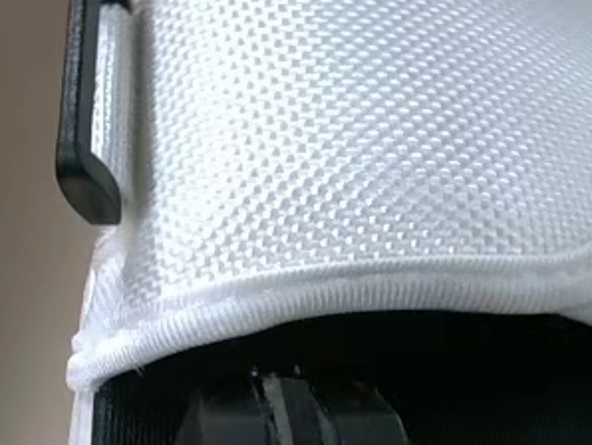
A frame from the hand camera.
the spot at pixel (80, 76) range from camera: 10.1 centimeters.
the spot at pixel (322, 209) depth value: 8.8 centimeters.
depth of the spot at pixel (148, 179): 9.8 centimeters.
